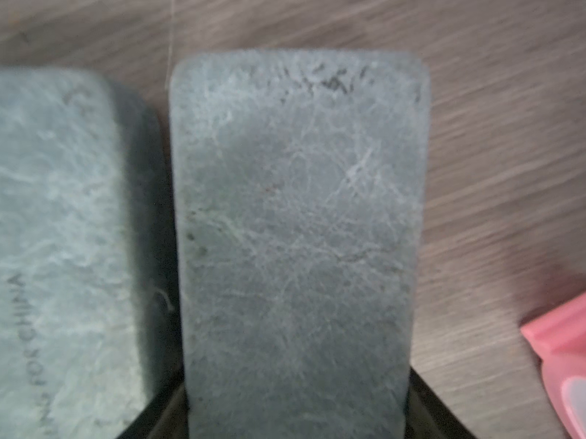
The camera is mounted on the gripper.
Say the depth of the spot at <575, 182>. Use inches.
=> 3.6 in
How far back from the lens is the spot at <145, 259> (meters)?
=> 0.074 m
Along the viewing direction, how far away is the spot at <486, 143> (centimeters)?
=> 9.0 cm
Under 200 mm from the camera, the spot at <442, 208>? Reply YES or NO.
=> YES
